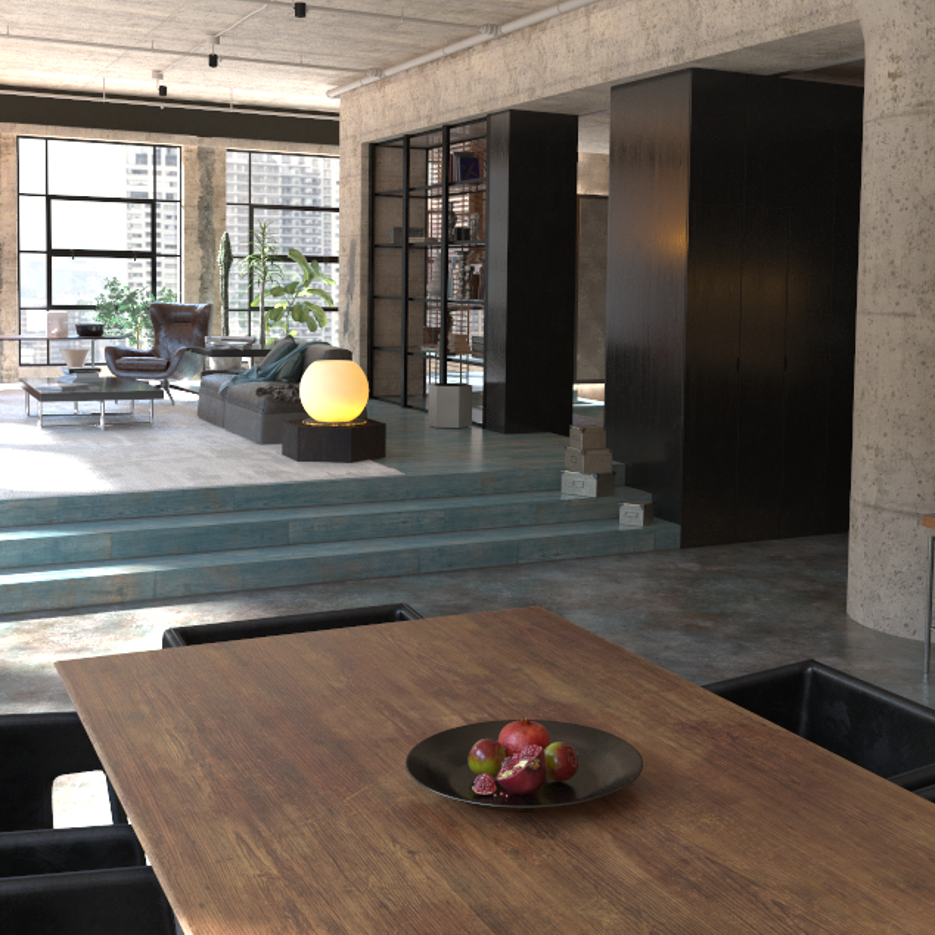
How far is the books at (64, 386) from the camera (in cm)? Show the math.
Edges: (37, 388), (90, 385)
Physical size ≈ 42.2 cm
Size in the image = √((90 - 37)² + (388 - 385)²) = 53 px
Focal length ≈ 1310 px
Distance from the camera = focal length · physical size / size in the image = 1310 · 42.2 / 53 = 1043.1 cm
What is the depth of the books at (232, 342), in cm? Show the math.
Edges: (207, 340), (257, 343)
Physical size ≈ 44.6 cm
Size in the image = √((257 - 207)² + (343 - 340)²) = 50 px
Distance from the camera = focal length · physical size / size in the image = 1310 · 44.6 / 50 = 1168.5 cm
